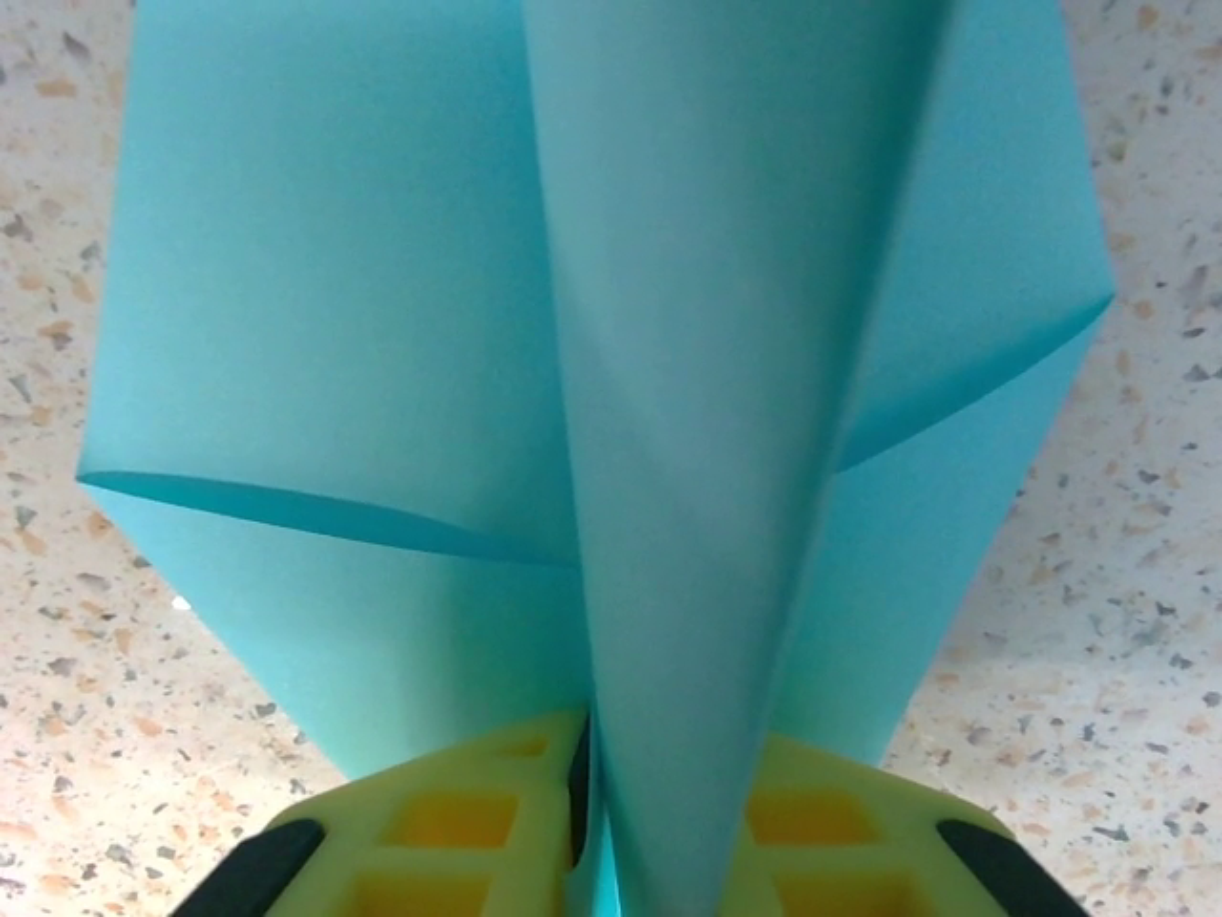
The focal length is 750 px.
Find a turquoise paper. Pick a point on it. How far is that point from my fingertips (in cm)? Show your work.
Where the fingertips would meet: pixel (625, 744), depth ≈ 9.3 cm
Turquoise paper: pixel (375, 358), depth ≈ 7.6 cm
Forward = object depth - fingertip depth = 7.6 - 9.3 = -1.7 cm
Right of the fingertips ≈ -2.6 cm
Down from the fingertips ≈ -4.6 cm
Total distance = √(forward² + right² + down²) = √((-1.7)² + (-2.6)² + (-4.6)²) = 5.6 cm
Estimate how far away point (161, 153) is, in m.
0.070
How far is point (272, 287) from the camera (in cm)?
7.3
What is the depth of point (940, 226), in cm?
7.4
